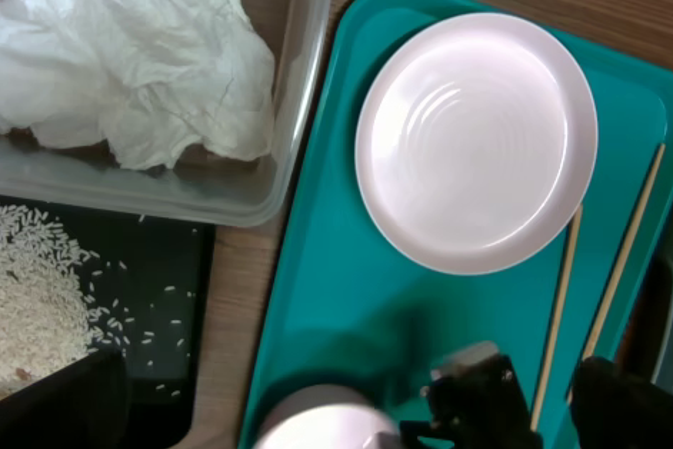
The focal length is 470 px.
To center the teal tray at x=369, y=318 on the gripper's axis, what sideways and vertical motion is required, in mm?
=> right by 13, down by 165
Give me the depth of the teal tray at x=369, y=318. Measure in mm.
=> 366
